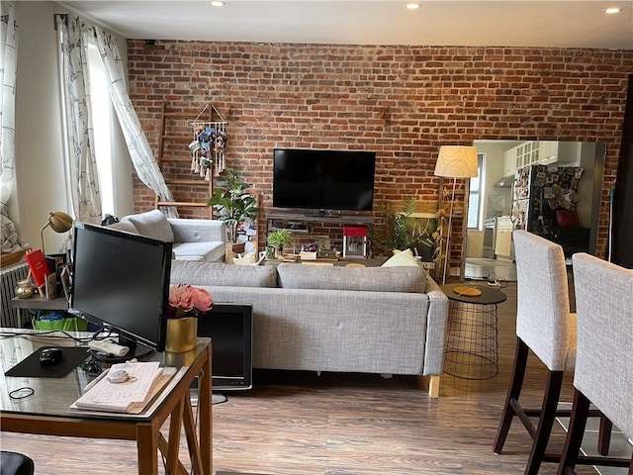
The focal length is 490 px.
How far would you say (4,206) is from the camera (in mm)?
3508

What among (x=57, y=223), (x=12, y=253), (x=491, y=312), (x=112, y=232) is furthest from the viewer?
(x=491, y=312)

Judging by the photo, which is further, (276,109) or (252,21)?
(276,109)

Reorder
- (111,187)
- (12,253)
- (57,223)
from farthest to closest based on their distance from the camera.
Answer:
(111,187), (12,253), (57,223)

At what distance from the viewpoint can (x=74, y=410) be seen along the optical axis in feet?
4.08

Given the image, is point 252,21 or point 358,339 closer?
point 358,339

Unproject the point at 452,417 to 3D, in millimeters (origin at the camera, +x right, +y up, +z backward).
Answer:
(736, -971, -2633)

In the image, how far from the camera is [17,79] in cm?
374

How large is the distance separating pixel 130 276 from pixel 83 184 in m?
3.31

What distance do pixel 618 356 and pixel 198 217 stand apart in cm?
521

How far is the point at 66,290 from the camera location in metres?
2.56

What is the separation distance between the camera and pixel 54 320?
262 centimetres

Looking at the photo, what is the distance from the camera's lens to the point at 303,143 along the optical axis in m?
5.87

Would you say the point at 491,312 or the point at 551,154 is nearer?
the point at 491,312

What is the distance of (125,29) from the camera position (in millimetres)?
5195

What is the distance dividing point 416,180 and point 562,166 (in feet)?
5.36

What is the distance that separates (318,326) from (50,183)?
288cm

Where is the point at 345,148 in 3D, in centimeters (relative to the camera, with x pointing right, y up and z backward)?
(35, 107, -586)

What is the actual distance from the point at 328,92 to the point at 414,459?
4.44 metres

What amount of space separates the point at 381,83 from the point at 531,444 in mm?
4340

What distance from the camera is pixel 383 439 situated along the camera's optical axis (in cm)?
240

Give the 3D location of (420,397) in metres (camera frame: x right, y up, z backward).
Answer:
(0.61, -0.93, -2.84)

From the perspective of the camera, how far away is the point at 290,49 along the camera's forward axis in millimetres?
5668
